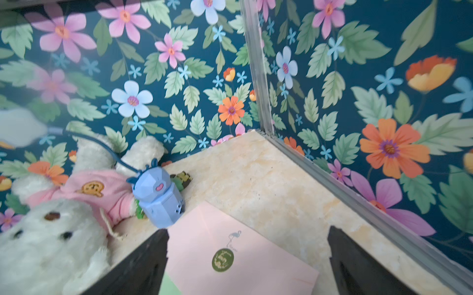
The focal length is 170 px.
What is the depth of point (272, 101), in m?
0.525
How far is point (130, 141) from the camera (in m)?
0.464
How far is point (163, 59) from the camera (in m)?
0.429
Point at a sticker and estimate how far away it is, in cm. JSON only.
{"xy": [222, 260], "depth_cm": 23.0}
